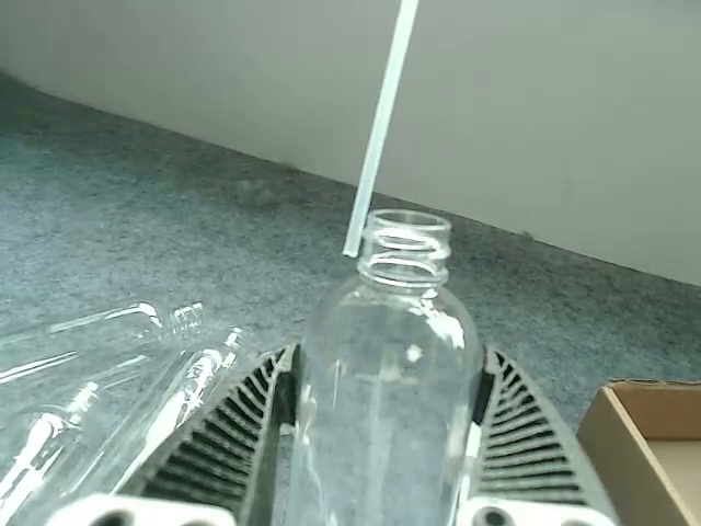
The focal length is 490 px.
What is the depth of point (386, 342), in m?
0.11
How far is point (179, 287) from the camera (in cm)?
33.0
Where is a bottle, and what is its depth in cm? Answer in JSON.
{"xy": [392, 356], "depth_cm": 10.7}
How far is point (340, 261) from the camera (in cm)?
38.1
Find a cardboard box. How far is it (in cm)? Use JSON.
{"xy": [646, 492], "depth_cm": 21.3}
